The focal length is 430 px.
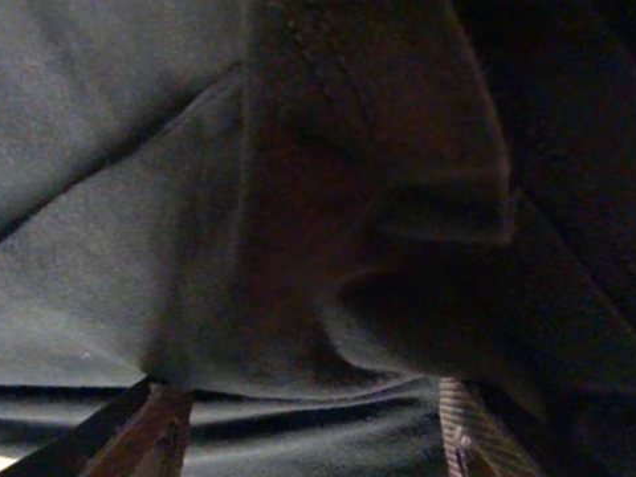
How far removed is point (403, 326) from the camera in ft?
0.270

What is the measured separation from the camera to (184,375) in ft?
0.304

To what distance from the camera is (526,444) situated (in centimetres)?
6.2

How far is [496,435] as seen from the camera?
71 mm

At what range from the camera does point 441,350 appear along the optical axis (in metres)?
0.082

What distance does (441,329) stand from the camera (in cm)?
8.2

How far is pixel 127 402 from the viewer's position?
0.073 metres

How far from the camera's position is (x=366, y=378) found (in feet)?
0.285

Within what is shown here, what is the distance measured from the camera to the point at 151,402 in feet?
0.245

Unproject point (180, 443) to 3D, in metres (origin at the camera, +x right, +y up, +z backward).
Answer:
(-0.029, -0.043, -0.089)

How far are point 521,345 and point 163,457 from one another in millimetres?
72

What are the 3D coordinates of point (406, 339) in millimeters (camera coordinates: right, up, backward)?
(17, -19, -82)

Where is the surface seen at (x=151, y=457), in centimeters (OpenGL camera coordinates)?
(-3.0, -3.9, -7.6)
